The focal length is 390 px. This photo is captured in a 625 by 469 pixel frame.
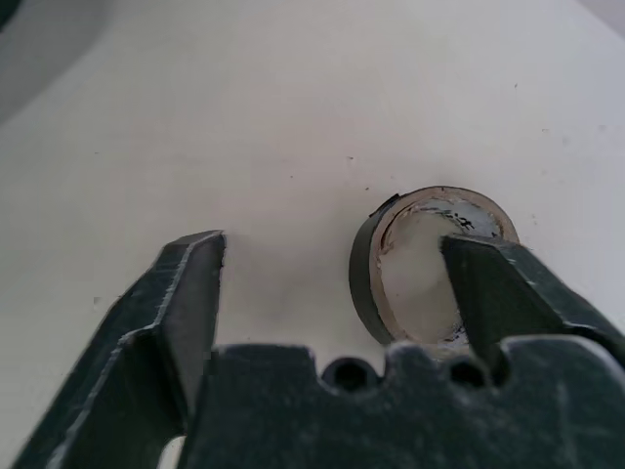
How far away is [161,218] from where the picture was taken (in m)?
0.111

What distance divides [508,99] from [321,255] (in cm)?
10.0

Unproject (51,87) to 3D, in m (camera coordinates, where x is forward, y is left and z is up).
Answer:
(0.112, 0.075, 0.042)

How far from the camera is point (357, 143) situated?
0.435 ft

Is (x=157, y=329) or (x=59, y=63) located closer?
(x=157, y=329)

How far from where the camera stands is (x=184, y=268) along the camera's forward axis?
2.85 inches

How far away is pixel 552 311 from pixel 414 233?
0.061m

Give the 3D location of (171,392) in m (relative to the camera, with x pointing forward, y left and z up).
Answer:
(0.065, 0.023, -0.027)

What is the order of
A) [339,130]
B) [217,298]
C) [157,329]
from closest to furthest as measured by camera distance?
[157,329] → [217,298] → [339,130]

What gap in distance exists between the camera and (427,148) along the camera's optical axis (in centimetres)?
13.8

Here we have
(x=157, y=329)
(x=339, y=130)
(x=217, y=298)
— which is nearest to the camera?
(x=157, y=329)

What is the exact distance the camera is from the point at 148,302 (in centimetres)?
6.4

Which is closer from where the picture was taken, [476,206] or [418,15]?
[476,206]

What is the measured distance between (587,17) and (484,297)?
165 millimetres

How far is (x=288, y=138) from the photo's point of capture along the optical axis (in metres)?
0.127

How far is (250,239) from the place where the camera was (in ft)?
0.383

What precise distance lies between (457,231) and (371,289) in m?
0.042

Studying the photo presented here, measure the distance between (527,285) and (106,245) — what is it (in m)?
0.101

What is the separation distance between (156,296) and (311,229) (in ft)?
0.210

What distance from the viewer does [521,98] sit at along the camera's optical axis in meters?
0.154

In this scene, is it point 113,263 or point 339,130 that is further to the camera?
point 339,130

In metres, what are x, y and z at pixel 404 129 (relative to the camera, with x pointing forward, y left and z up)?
(0.138, -0.034, 0.036)

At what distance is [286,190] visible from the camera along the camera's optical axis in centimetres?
12.3
